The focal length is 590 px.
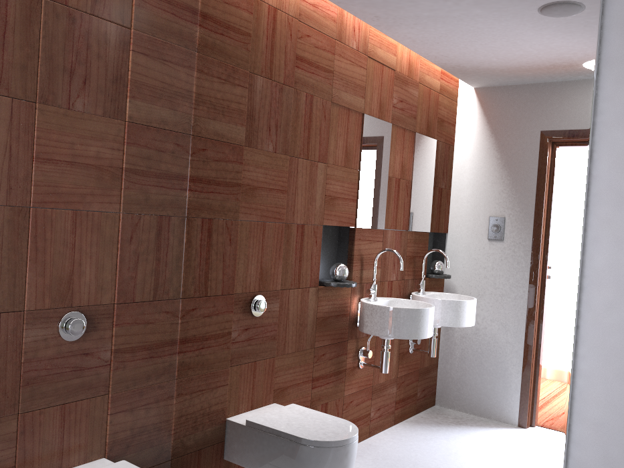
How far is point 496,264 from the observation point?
5.17ft

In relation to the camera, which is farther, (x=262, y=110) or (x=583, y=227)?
(x=262, y=110)

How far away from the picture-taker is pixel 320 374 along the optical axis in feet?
6.27

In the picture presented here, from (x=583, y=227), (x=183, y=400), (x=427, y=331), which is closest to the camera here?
(x=583, y=227)

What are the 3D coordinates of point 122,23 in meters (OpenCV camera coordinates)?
(-0.65, -0.72, 2.03)

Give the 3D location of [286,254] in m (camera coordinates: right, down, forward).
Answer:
(-0.09, 0.07, 2.00)

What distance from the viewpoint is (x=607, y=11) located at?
57.1 inches

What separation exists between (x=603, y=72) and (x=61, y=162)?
158cm

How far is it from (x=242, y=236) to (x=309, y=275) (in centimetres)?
33

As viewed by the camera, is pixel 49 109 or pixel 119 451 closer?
pixel 49 109

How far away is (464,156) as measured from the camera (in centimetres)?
164

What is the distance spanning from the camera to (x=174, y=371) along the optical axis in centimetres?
231

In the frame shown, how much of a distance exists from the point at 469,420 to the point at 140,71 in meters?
1.57

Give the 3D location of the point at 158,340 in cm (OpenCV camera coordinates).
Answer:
(-58, 40, 223)

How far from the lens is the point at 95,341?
2.03 metres

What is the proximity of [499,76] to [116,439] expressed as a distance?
1743mm

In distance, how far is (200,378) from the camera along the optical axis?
224cm

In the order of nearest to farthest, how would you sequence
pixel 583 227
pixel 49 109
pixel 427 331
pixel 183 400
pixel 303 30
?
pixel 583 227, pixel 427 331, pixel 49 109, pixel 303 30, pixel 183 400

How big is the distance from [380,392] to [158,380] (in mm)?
920

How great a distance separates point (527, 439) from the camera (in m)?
1.52

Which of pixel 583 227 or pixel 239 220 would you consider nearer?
pixel 583 227

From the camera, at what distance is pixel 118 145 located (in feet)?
6.72

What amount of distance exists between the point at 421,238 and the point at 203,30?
47.8 inches
